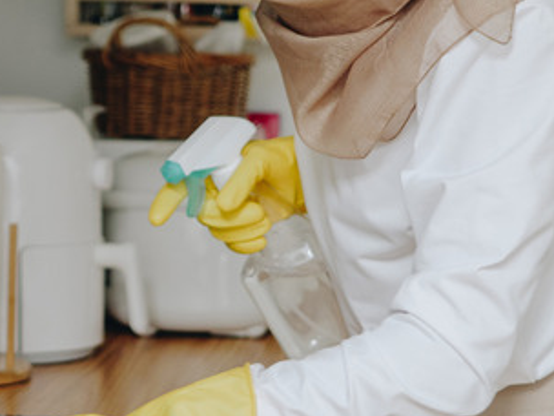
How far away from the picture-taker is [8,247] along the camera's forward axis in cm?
159

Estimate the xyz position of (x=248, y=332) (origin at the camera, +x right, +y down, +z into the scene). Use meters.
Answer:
(-0.04, 0.16, 1.80)

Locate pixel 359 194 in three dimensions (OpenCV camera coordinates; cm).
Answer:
(6, -1, 107)

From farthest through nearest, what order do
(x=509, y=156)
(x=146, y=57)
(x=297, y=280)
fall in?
1. (x=146, y=57)
2. (x=297, y=280)
3. (x=509, y=156)

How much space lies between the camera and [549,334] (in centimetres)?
106

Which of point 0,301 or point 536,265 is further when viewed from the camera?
point 0,301

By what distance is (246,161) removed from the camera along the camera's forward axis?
130 cm

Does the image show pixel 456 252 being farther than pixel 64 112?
No

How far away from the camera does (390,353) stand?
0.92 metres

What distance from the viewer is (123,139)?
78.9 inches

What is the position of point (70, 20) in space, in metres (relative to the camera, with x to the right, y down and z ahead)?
(-0.32, -0.29, 2.12)

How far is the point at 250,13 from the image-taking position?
155cm

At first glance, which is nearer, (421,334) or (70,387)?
(421,334)

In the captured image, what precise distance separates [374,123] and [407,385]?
7.5 inches

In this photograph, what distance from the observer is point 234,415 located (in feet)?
3.17

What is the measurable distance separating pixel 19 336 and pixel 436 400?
800mm

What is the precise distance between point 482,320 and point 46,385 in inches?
29.5

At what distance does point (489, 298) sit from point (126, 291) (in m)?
0.89

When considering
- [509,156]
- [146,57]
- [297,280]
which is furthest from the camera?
[146,57]

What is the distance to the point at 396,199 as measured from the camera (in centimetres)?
105

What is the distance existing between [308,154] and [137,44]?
85 cm

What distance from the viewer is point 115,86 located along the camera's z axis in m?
1.97

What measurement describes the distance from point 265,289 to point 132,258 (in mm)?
295
